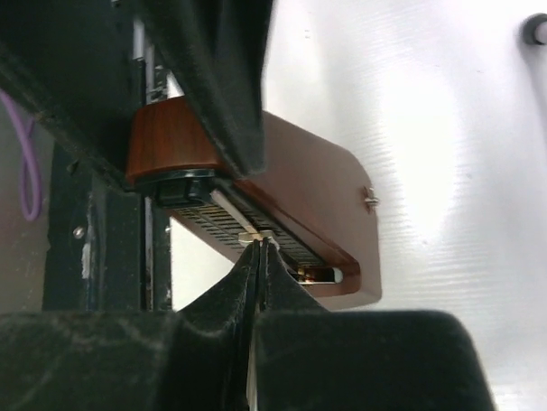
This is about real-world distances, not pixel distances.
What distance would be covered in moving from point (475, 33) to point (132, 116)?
0.285 m

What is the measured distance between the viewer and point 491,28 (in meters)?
0.277

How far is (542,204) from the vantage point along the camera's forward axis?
0.239 metres

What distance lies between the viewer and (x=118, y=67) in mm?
120

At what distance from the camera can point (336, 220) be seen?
0.598ft

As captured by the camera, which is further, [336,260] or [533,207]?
[533,207]

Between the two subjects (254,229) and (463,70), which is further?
(463,70)

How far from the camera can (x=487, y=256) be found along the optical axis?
0.797ft

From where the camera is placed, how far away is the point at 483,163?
25.7 cm

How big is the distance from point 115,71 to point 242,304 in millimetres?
89

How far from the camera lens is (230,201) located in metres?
0.123

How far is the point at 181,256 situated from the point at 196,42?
0.275 metres

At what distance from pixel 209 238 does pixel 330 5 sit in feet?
0.917

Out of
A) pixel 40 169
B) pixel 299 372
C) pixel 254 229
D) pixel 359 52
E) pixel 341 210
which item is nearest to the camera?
pixel 299 372

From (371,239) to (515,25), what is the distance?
208mm

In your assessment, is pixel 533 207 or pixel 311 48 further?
pixel 311 48

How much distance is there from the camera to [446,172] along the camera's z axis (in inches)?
10.43

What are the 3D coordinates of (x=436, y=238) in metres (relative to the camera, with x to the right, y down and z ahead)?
(0.119, 0.024, 0.257)

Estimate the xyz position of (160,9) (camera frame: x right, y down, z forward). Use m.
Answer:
(-0.022, -0.039, 0.070)

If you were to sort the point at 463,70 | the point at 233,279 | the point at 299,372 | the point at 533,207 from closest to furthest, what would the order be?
the point at 299,372 → the point at 233,279 → the point at 533,207 → the point at 463,70

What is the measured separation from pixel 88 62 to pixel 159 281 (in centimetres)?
27.4

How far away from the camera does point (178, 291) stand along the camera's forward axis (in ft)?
1.054

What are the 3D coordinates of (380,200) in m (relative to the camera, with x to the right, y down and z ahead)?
(0.084, -0.004, 0.277)
